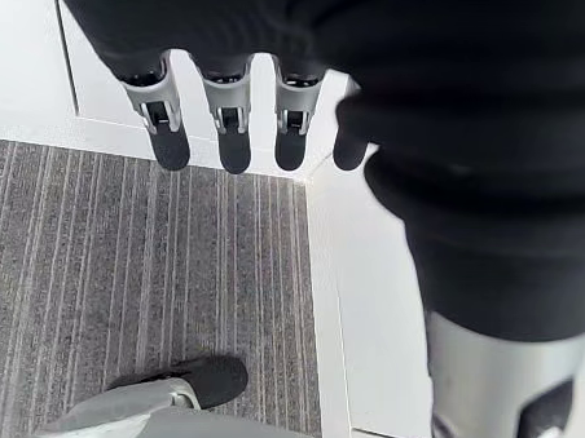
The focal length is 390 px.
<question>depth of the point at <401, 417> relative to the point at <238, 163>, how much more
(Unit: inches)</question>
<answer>~10.2 inches.</answer>
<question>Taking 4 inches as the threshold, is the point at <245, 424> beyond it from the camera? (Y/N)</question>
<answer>Y.</answer>
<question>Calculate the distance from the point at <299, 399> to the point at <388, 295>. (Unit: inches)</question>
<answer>~11.6 inches.</answer>
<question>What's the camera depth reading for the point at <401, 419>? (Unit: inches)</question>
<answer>~18.5 inches.</answer>
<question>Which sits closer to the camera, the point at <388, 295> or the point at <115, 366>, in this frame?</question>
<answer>The point at <388, 295>.</answer>
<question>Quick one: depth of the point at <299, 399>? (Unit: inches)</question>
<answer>~26.8 inches.</answer>
